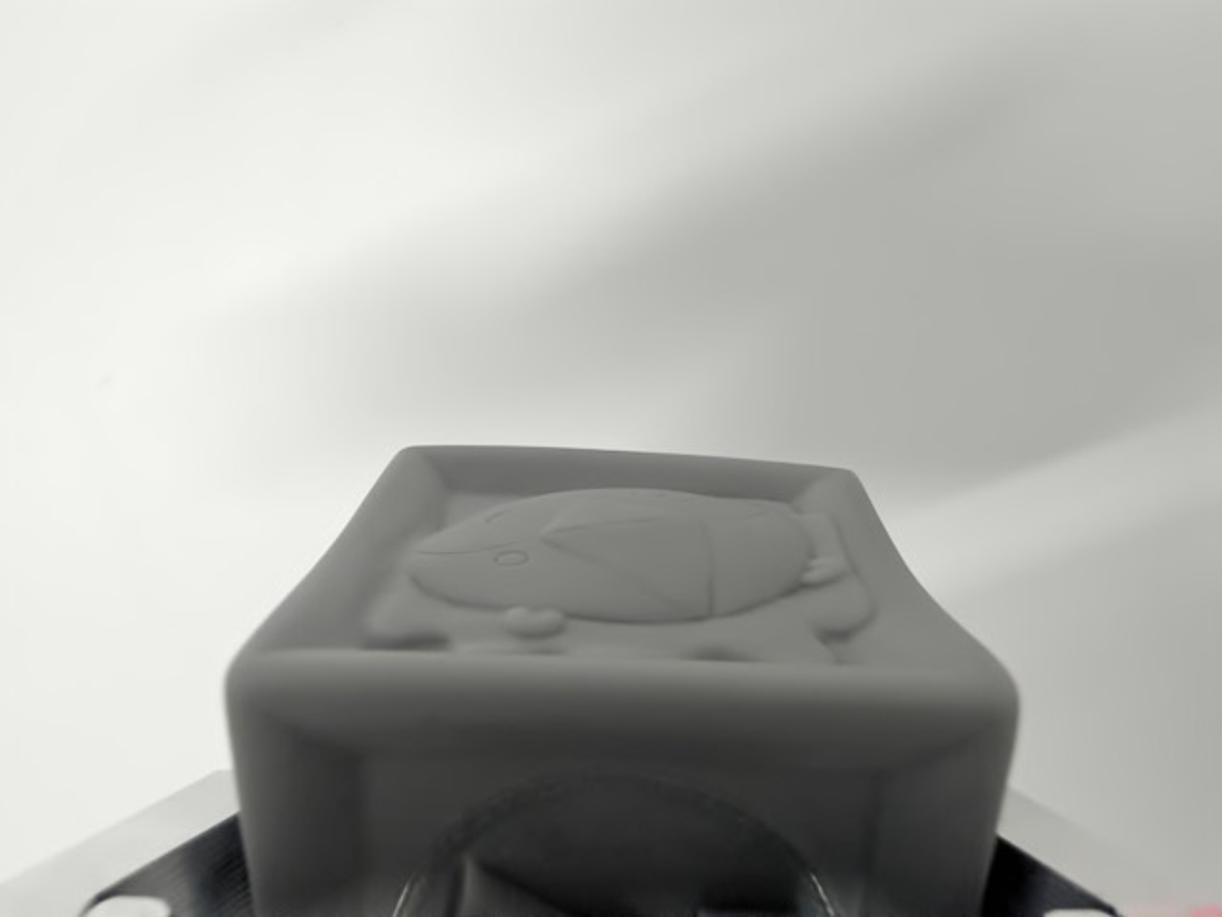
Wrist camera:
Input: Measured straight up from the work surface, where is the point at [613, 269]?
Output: approx. 0 cm
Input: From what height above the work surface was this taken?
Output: approx. 20 cm
